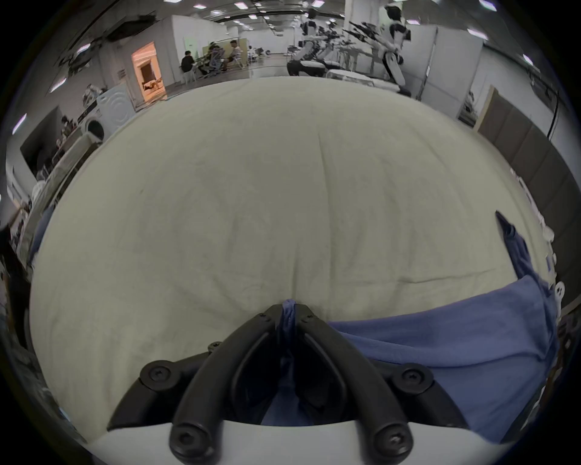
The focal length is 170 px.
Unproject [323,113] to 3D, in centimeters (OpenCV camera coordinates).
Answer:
(5.5, -20.0, 24.0)

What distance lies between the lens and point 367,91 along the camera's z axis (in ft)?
1.307

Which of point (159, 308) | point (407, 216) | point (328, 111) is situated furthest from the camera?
point (328, 111)

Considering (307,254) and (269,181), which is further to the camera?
(269,181)

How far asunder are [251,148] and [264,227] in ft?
0.370

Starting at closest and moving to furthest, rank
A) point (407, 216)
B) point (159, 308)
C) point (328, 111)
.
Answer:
1. point (159, 308)
2. point (407, 216)
3. point (328, 111)

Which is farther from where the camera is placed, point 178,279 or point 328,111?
point 328,111

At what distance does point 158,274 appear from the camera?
4.06 inches

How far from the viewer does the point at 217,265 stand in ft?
0.357

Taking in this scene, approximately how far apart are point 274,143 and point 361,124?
0.156 m

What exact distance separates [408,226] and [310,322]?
11.2 centimetres

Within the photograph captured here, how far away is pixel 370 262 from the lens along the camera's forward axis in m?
0.110

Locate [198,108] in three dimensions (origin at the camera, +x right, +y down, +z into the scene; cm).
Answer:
(-22.1, -30.0, 30.1)

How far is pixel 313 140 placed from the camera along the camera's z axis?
0.189 metres

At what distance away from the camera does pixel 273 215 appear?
0.424 ft

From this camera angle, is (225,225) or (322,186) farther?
(322,186)

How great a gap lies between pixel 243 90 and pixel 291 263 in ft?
1.690

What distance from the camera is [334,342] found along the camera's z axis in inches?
2.67

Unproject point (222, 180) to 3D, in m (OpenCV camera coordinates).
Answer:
(-0.065, -0.050, 0.151)

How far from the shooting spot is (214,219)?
12.8 cm

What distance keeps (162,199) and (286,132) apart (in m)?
0.167

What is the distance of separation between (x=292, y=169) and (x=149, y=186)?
6.75 inches

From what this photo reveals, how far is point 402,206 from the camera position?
0.135m
